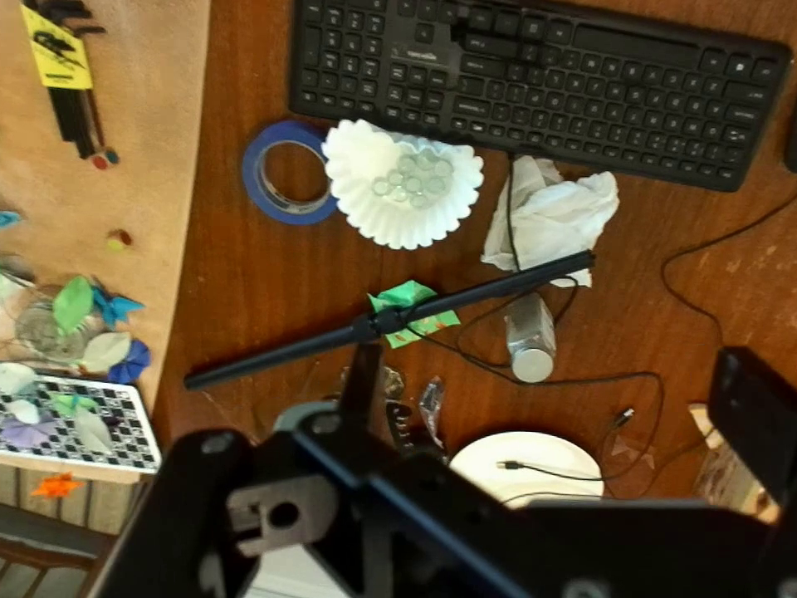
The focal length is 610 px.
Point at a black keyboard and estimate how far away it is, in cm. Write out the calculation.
Location: (630, 94)
Edge pixels: (293, 34), (766, 119)
Size in pixels = √((766 − 293)² + (119 − 34)²) = 481 px
True size ≈ 44.4 cm
Depth = focal length × true size / size in pixels = 610 × 44.4 / 481 = 56.3 cm
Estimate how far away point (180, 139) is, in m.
0.635
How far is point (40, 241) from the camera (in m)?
0.708
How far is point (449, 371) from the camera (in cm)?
78.2
